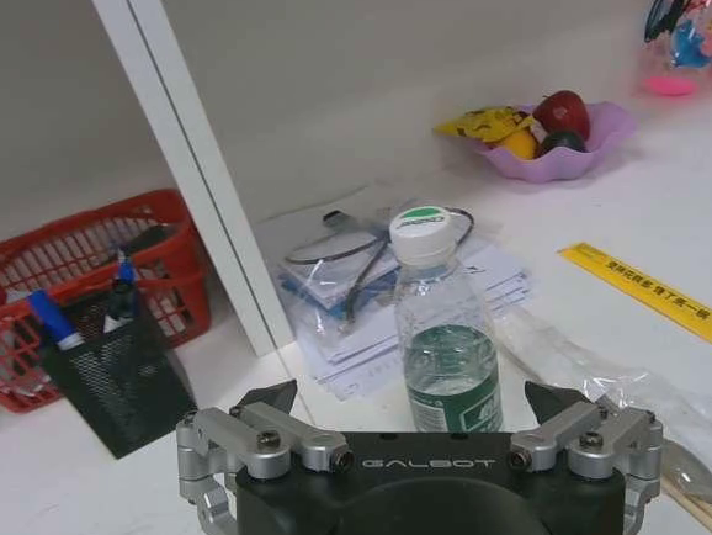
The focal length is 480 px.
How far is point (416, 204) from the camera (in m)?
0.619
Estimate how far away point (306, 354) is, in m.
0.438
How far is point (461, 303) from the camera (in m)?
0.254
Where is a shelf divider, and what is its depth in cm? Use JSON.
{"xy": [185, 165], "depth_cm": 35.3}
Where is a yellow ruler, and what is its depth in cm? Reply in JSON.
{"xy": [678, 307], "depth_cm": 40.4}
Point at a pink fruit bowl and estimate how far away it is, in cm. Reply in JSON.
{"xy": [561, 136], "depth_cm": 61.6}
